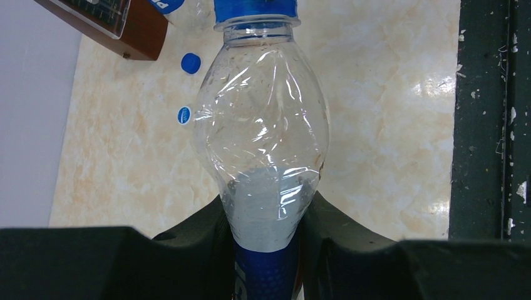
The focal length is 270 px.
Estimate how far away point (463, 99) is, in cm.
25.2
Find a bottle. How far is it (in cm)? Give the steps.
Location: (260, 121)
Opposite edges: (196, 150), (326, 150)
Size in the image = 326 - 196 = 130 px
Physical size ≈ 4.5 cm
Depth = focal length × physical size / size in the image = 270 × 4.5 / 130 = 9.3 cm
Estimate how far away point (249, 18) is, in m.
0.089
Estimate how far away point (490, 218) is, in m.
0.230
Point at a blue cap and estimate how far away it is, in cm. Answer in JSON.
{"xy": [190, 62], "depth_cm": 40.8}
